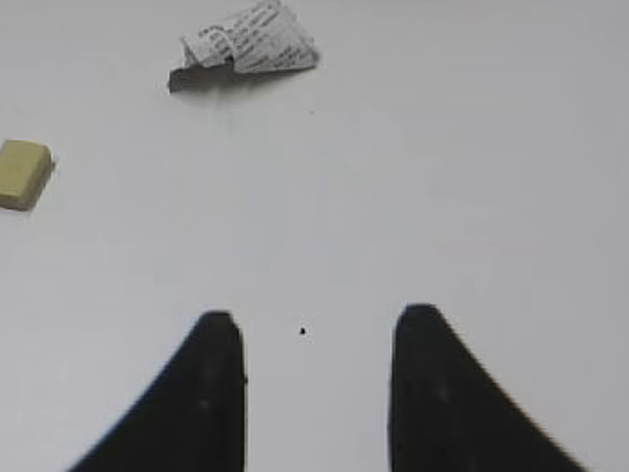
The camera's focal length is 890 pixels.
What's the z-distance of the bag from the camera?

I'd need a view that shows the bag, and this one doesn't.

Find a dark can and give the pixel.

There isn't a dark can in this view.

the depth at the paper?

about 0.429 meters

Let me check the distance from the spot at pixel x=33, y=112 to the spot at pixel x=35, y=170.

about 0.045 meters

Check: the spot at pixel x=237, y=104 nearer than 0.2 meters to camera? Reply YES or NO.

NO

